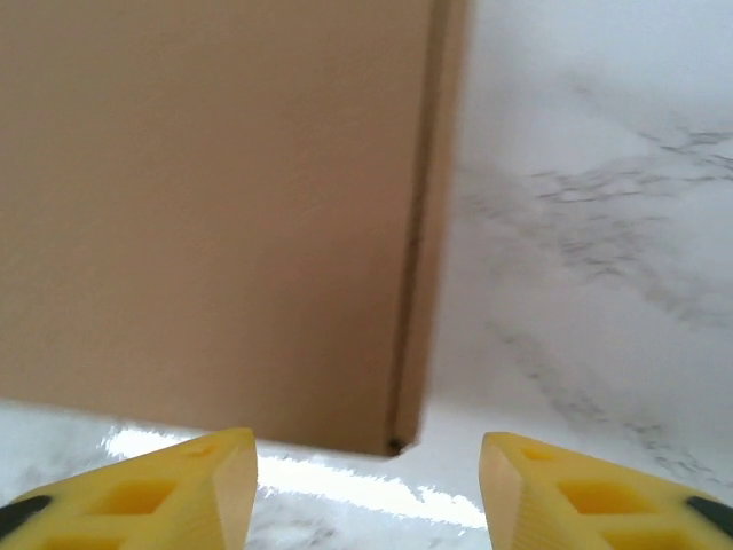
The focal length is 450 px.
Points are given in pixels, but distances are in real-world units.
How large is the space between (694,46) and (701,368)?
11.9cm

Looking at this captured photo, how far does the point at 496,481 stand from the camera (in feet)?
0.270

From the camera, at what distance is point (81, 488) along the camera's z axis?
6.6 centimetres

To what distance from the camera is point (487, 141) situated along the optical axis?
0.171m

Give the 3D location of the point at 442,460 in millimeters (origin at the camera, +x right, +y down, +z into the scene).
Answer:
(28, 67, 165)

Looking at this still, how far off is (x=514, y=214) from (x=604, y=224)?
0.107ft

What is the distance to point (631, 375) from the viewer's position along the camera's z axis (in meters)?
0.162

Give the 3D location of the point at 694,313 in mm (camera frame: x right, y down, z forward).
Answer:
(119, 13, 162)

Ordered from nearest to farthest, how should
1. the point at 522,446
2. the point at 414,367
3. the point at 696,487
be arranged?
the point at 522,446, the point at 414,367, the point at 696,487

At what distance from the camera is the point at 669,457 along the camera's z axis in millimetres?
160

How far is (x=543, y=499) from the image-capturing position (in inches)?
2.50

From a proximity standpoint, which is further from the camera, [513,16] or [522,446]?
[513,16]

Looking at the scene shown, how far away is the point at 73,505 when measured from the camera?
0.062 m

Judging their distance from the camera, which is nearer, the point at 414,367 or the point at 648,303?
the point at 414,367

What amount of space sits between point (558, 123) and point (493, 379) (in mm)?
99

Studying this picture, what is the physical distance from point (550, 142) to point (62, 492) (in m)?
0.174

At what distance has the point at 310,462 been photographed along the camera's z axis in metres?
0.169

